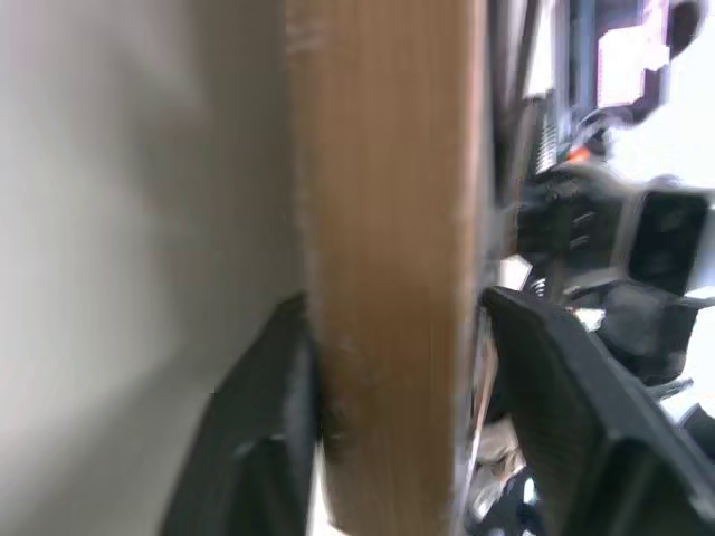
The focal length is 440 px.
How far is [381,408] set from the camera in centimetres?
7.4

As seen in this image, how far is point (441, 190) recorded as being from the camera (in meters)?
0.062

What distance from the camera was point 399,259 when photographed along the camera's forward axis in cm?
6.5

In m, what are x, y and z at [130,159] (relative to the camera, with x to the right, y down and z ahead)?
(-0.040, -0.020, 0.077)

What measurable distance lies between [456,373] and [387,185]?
31 millimetres

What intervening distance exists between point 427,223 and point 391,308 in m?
0.014

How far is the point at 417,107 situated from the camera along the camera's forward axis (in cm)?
6.1

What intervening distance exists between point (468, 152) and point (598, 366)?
0.123 feet

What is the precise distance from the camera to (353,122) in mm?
63

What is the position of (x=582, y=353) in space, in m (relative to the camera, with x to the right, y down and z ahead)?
(0.035, 0.013, 0.068)

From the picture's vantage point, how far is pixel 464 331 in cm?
6.7

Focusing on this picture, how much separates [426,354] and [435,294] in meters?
0.010

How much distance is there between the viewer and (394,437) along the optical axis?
3.02 inches

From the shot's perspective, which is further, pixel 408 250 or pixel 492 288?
pixel 492 288

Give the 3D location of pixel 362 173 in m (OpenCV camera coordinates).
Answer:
(0.001, -0.014, 0.064)

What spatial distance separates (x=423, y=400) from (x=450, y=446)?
1.1 cm

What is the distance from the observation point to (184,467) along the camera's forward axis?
6.0 cm

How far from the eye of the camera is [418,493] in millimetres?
82

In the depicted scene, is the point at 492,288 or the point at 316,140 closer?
the point at 316,140

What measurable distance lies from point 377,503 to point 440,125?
0.070m
